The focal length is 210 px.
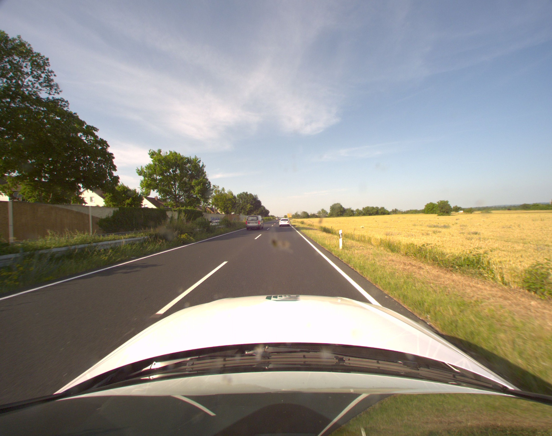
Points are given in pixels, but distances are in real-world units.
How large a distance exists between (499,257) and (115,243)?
49.0ft

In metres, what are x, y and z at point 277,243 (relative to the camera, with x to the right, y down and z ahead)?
(-0.12, 1.55, 12.26)

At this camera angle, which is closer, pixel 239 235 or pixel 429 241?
pixel 429 241

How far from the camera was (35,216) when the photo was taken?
53.4ft

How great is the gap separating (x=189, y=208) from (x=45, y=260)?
40.6 meters

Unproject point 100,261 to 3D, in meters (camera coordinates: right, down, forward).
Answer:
(-6.25, 1.52, 7.17)

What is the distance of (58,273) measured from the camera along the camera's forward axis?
586 cm

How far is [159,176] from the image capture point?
51.7 metres

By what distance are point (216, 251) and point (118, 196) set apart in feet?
76.3

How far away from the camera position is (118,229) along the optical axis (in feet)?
79.7

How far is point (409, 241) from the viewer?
11917mm

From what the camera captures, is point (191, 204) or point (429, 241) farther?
point (191, 204)

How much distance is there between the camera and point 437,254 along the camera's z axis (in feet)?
30.3

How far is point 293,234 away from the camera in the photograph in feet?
60.5

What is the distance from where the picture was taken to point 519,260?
22.5 ft

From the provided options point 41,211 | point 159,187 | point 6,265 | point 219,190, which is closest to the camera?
point 6,265

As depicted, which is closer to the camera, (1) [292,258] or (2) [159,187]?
(1) [292,258]

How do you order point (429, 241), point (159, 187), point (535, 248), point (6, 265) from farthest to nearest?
point (159, 187)
point (429, 241)
point (535, 248)
point (6, 265)

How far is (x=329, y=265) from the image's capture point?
21.0ft

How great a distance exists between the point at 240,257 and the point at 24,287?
213 inches

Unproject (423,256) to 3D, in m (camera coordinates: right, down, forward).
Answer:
(6.99, 1.88, 10.05)

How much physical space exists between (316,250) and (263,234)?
1020cm

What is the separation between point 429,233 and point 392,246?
8.20 meters
